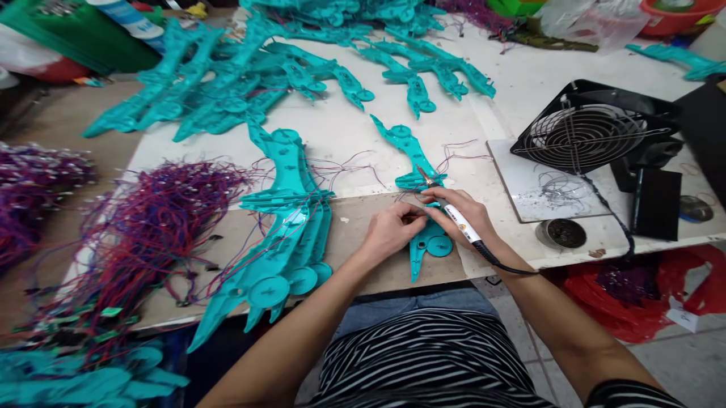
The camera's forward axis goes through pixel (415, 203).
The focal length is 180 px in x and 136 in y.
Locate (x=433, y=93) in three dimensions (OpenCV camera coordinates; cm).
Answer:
(4.5, -36.8, 45.3)

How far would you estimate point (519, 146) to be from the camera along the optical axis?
1.148 ft

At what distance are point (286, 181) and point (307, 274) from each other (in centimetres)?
18.7

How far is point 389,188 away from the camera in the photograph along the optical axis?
1.132 ft

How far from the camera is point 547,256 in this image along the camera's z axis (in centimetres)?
30.2

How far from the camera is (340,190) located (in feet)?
1.109

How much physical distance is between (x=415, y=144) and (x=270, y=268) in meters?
0.360

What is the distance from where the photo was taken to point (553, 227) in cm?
30.7

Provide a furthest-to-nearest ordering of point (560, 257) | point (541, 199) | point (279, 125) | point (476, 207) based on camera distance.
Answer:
point (279, 125) → point (541, 199) → point (560, 257) → point (476, 207)

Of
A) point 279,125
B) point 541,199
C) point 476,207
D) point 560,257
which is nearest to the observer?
point 476,207

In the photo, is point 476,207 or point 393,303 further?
point 393,303

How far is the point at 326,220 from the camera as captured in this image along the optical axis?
0.299 m

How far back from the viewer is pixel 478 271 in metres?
0.288

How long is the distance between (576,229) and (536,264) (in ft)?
0.342

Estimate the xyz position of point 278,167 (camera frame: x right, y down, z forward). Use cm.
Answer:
(-22.1, -7.9, 29.0)

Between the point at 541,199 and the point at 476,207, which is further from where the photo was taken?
the point at 541,199

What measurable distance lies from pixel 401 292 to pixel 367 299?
0.223 feet

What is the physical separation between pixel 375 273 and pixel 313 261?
96mm

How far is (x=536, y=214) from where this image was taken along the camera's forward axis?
1.056ft

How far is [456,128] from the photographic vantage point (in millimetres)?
410

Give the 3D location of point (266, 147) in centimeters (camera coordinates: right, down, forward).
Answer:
(-25.7, -13.1, 31.1)

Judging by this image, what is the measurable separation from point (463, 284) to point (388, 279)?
0.249m

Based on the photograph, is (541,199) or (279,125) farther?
(279,125)
